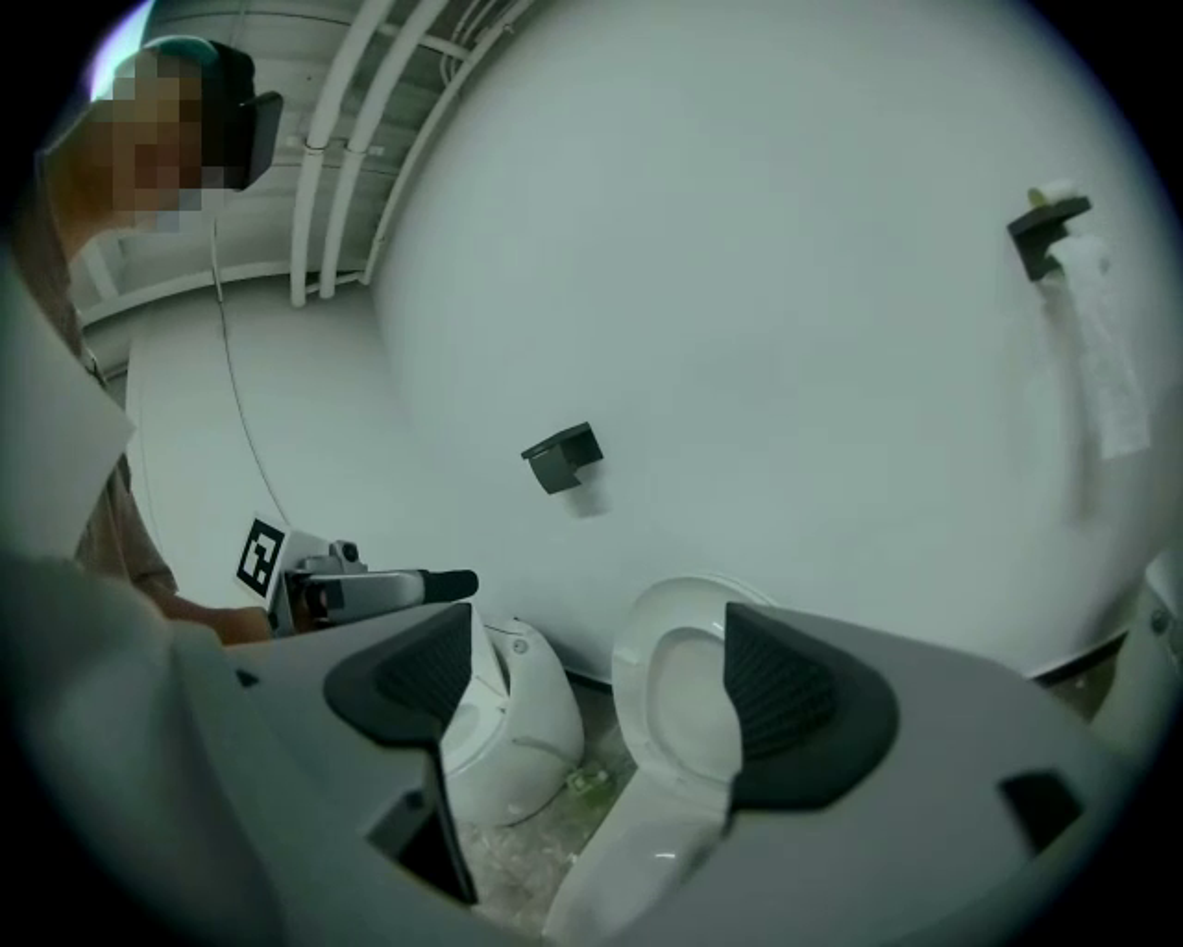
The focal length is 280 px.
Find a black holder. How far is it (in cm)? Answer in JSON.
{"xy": [562, 455], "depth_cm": 62.8}
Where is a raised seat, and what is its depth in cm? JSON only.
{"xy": [677, 687], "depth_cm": 37.3}
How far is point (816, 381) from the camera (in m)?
0.378
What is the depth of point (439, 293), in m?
0.871
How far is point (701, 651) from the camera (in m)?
0.344
